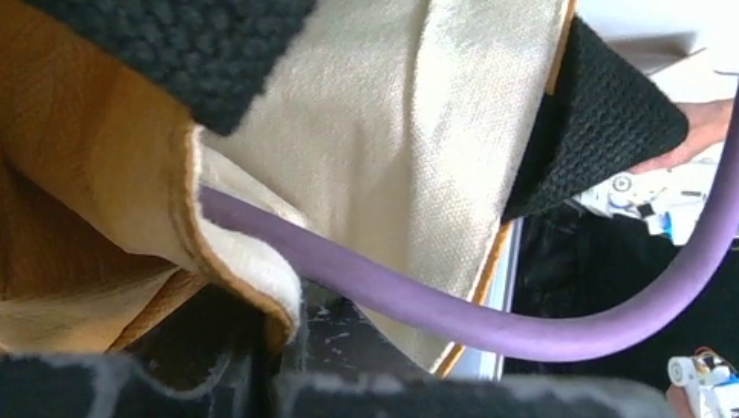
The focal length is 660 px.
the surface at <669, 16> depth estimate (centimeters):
213
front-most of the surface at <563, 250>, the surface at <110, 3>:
surface at <110, 3>
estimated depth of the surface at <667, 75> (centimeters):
226
